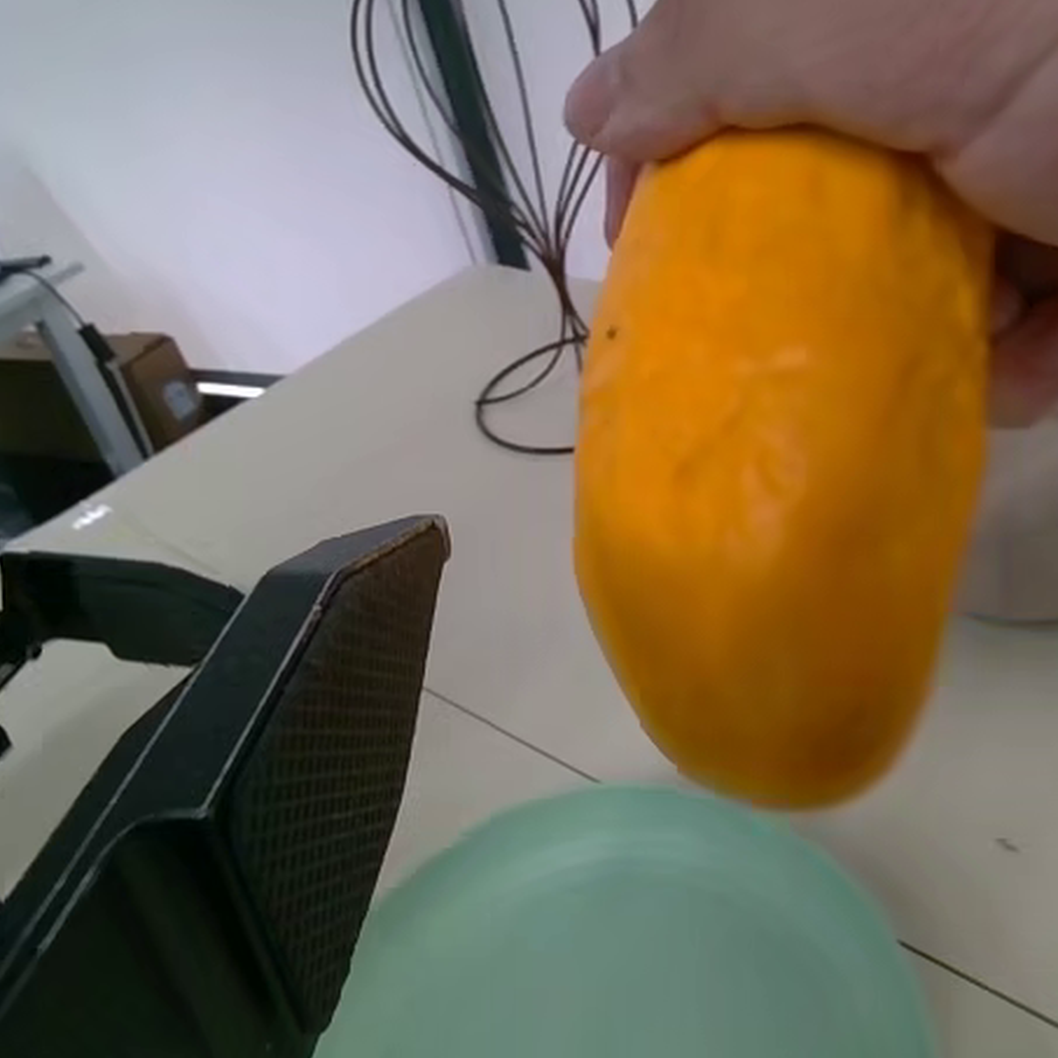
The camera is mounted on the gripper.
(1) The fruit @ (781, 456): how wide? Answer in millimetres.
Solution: I'd say 47 mm.
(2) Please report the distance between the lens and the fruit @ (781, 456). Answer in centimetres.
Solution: That's 9.0 cm.
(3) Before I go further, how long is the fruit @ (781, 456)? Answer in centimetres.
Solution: It comes to about 7.7 cm.
